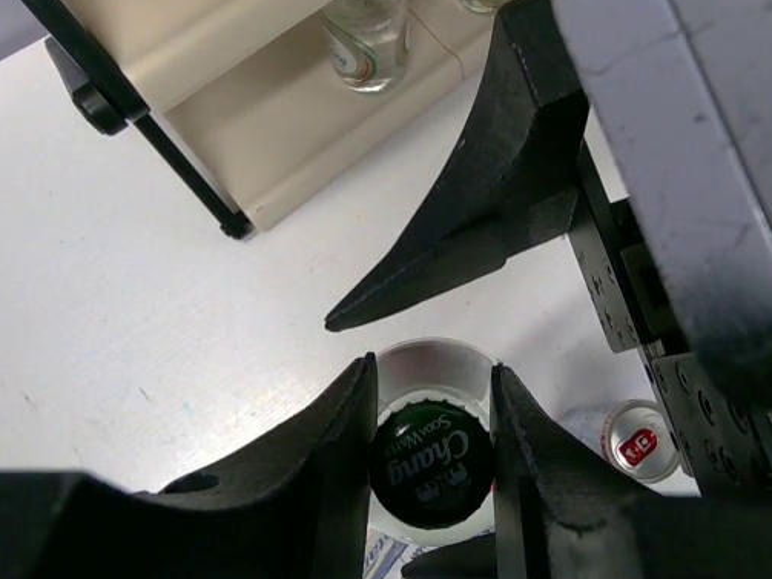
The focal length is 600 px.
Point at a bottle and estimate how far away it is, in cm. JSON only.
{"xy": [364, 23], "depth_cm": 42.2}
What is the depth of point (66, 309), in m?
0.481
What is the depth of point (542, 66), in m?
0.096
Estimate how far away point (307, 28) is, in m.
0.521
